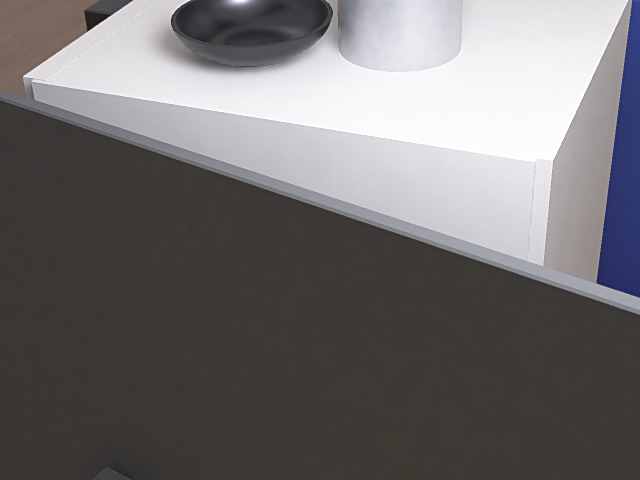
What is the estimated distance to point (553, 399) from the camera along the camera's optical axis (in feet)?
1.25

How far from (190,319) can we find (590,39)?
0.35 metres

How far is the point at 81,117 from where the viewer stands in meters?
0.47

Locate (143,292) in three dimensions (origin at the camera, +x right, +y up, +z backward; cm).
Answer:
(-8.0, -2.4, -49.5)

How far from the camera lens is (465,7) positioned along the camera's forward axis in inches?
29.48

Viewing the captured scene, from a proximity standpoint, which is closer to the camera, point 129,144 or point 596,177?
point 129,144

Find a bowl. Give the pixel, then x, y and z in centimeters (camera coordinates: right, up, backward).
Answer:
(251, 29), at (-4.5, 13.9, -72.0)

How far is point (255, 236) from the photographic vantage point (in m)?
0.43

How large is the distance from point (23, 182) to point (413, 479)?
0.23 metres

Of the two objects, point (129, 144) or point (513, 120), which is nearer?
point (129, 144)

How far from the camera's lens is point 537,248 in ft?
1.97

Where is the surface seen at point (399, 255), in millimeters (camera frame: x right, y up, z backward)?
(28, -6, -391)

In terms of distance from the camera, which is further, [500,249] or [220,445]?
[500,249]

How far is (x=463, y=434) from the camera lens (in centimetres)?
41.6

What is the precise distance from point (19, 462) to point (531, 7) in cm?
44.6

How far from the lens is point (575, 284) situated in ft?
1.17

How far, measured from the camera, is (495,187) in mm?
585

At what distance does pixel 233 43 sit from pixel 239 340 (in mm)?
287
